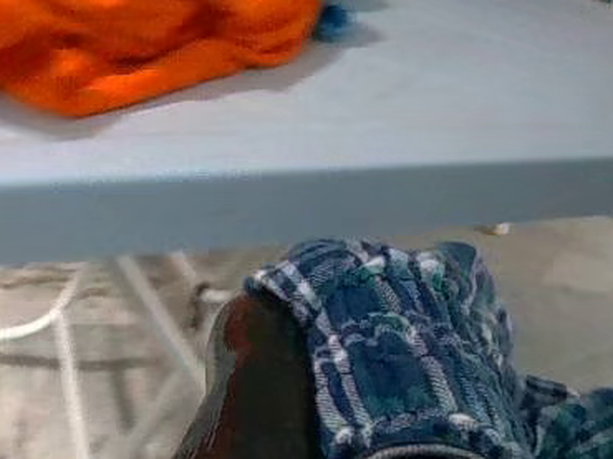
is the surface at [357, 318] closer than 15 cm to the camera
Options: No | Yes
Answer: Yes
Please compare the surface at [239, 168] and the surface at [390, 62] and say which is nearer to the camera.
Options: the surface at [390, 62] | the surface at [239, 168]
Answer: the surface at [239, 168]
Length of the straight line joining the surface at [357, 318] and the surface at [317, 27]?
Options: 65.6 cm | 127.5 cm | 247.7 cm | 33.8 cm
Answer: 33.8 cm
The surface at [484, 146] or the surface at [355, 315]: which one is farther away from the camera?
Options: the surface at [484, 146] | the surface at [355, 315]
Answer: the surface at [484, 146]
